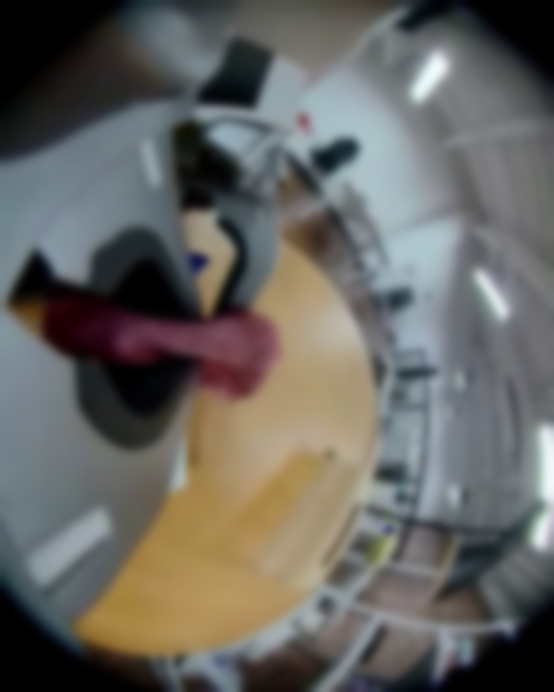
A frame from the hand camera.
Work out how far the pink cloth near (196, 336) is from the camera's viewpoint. 3.6 inches
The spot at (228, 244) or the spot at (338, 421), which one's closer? The spot at (228, 244)
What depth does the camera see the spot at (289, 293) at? 11.3 inches
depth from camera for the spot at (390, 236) 106.1 inches
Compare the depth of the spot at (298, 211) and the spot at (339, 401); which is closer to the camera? The spot at (339, 401)
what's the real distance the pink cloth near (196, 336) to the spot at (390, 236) 163.5 inches
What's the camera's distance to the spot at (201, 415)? 6.1 inches
